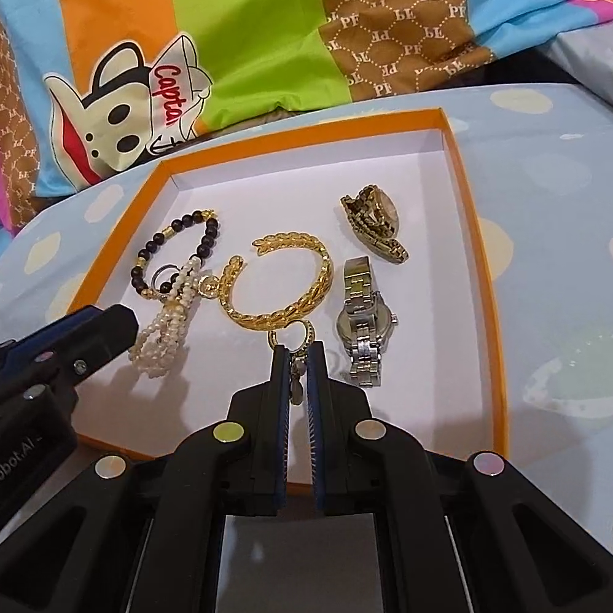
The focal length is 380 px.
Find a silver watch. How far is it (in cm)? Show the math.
Pixel: (362, 327)
Opposite edges: (337, 318), (396, 325)
Size in the image = sqrt((396 - 337)^2 + (325 - 318)^2) = 59 px
Real size: about 2.6 cm
Depth = focal length * real size / size in the image = 380 * 2.6 / 59 = 16.7 cm
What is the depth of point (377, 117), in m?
0.224
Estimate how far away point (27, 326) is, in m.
0.244
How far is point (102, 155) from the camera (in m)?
0.374
